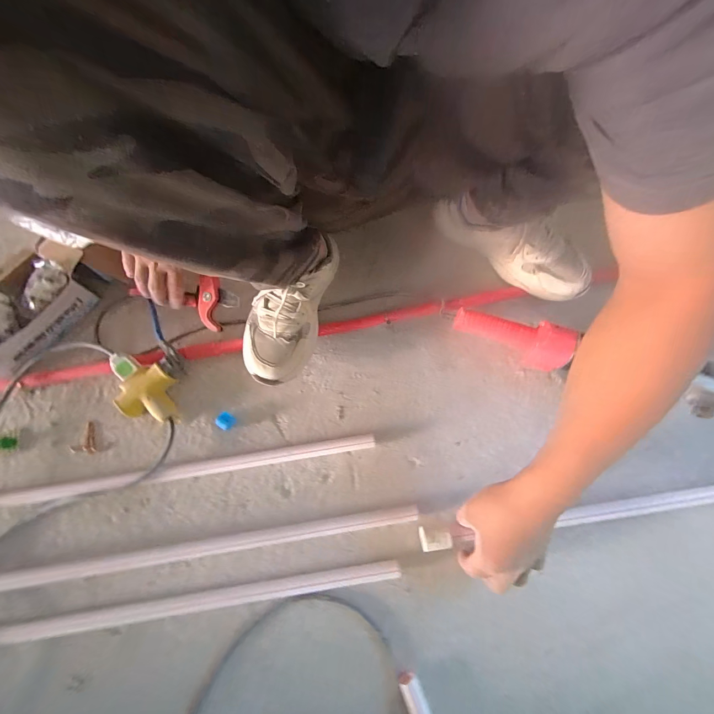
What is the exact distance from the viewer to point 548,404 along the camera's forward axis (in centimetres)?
48.5

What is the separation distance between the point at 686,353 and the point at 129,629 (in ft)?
2.201

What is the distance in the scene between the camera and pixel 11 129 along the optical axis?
11.6 centimetres

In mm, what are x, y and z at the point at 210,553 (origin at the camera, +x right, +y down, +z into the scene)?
(-202, 271, 432)

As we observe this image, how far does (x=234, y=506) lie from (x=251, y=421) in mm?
124

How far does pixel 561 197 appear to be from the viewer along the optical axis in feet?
1.181

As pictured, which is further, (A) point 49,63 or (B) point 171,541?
(B) point 171,541

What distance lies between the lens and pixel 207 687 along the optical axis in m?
0.386

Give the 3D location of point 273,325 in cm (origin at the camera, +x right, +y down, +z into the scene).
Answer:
(-12.0, -4.6, 45.1)

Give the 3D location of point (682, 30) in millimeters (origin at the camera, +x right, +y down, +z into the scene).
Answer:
(131, -131, 126)

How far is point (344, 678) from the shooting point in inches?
15.43

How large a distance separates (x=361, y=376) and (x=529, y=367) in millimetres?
271

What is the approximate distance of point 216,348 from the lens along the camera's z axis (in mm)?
543

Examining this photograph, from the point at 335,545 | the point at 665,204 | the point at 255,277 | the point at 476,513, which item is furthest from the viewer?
the point at 335,545

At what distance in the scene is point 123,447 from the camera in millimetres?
496

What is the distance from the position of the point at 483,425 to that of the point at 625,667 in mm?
312

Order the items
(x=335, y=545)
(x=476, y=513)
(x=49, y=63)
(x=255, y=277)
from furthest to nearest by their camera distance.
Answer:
(x=335, y=545) → (x=476, y=513) → (x=255, y=277) → (x=49, y=63)

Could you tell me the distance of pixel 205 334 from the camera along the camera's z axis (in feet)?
1.803

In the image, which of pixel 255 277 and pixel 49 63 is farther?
pixel 255 277

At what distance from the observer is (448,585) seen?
1.362 ft

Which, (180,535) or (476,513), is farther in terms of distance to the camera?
(180,535)

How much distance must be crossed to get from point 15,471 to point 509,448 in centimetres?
76.7

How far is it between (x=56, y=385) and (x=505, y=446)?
73.9cm
